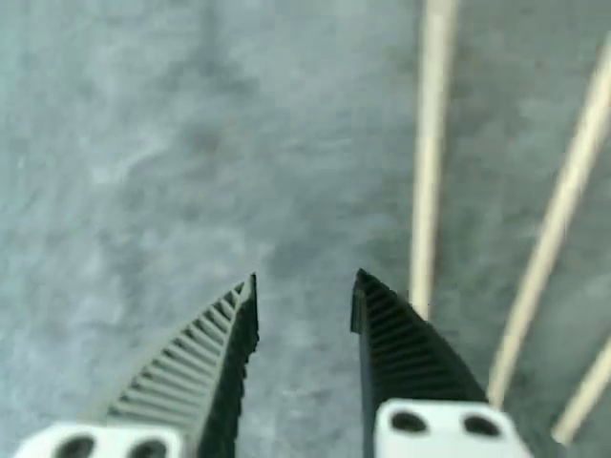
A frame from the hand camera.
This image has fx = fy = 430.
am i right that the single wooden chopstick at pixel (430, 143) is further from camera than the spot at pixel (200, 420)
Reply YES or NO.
YES
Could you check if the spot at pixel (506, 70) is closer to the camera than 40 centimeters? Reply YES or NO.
YES
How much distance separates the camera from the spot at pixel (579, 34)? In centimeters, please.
About 14.5 centimeters
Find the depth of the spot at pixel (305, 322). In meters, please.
About 0.156 meters
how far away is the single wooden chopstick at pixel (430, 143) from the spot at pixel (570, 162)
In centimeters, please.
About 4.8 centimeters
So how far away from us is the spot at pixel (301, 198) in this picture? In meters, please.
About 0.154 meters
